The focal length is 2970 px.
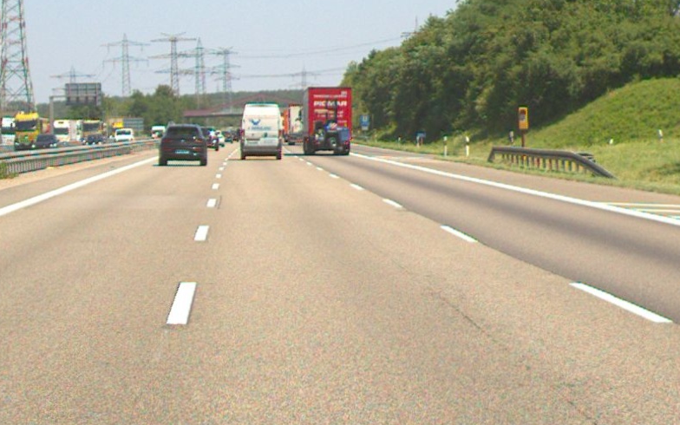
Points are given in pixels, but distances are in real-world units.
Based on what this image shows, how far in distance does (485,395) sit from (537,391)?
38 cm

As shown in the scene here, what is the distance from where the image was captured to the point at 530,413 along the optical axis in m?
15.7

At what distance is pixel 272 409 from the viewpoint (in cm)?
1575

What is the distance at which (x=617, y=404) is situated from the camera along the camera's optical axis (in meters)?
16.1

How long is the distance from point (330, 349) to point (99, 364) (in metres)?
1.82

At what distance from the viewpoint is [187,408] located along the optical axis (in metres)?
15.8

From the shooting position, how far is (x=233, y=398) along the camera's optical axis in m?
16.6

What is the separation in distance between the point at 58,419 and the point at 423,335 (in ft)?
21.0

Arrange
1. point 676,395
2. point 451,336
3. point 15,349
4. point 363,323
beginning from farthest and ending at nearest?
point 363,323
point 451,336
point 15,349
point 676,395

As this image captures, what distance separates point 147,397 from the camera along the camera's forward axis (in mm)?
16485

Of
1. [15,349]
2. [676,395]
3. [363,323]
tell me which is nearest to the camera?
[676,395]

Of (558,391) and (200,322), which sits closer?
(558,391)

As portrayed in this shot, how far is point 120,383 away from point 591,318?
22.2 feet

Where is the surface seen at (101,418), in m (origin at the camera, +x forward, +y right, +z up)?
(15.25, -1.22, -1.05)

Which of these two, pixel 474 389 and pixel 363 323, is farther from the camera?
pixel 363 323

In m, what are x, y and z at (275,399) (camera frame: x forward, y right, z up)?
(16.42, -0.35, -1.02)

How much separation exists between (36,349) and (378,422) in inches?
192

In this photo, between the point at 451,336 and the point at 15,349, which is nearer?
the point at 15,349

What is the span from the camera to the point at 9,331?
843 inches

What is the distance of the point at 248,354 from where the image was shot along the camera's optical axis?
19563 millimetres

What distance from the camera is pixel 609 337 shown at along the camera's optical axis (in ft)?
69.8

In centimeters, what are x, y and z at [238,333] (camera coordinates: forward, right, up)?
(2135, -73, -86)

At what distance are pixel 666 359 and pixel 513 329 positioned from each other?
8.91 ft
